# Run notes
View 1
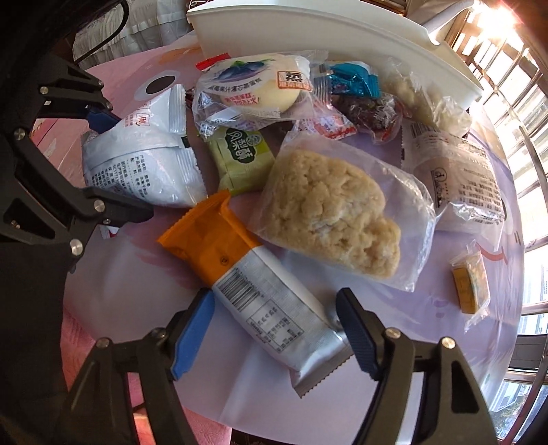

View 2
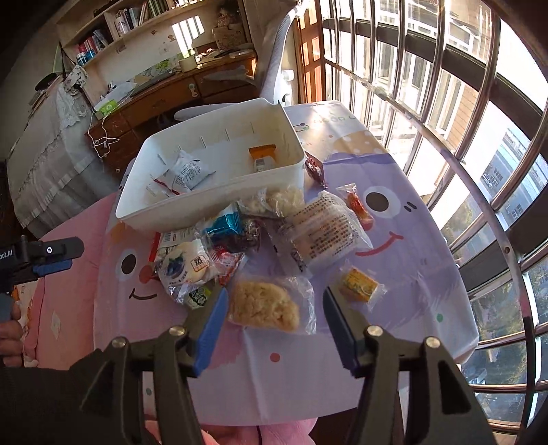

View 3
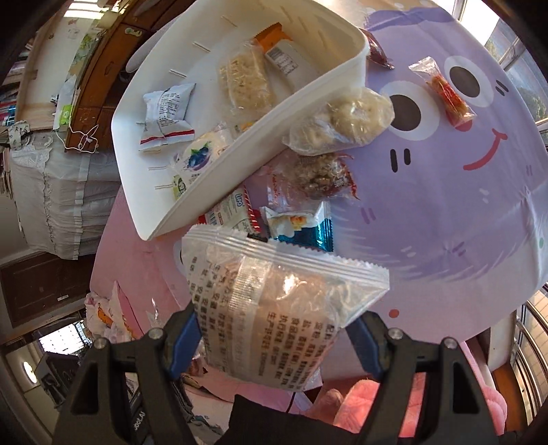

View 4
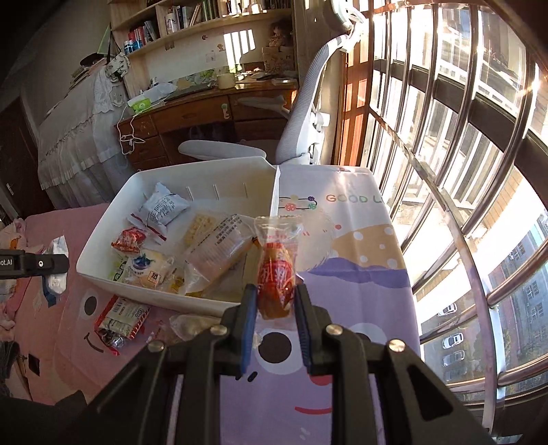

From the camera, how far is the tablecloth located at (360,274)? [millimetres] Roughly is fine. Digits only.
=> 279
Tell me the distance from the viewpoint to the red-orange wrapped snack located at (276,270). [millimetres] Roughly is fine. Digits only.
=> 120
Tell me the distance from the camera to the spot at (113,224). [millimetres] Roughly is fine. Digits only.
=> 314
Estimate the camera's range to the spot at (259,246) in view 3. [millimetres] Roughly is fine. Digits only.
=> 91
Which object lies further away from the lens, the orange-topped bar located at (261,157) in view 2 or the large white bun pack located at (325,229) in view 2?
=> orange-topped bar
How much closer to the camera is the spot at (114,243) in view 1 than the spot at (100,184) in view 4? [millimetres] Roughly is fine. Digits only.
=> 1088
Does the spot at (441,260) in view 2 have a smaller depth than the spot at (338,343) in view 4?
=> no
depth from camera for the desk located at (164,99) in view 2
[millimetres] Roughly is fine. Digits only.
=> 873
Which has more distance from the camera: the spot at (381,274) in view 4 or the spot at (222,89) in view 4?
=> spot at (222,89) in view 4
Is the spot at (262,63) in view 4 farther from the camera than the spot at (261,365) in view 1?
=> yes
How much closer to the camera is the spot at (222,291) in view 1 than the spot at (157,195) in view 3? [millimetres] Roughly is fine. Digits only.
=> 164
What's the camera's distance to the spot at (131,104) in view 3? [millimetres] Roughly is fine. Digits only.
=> 228
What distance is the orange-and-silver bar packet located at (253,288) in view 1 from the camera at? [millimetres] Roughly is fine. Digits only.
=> 104
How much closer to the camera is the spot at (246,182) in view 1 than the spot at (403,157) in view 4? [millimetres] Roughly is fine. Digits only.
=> 308
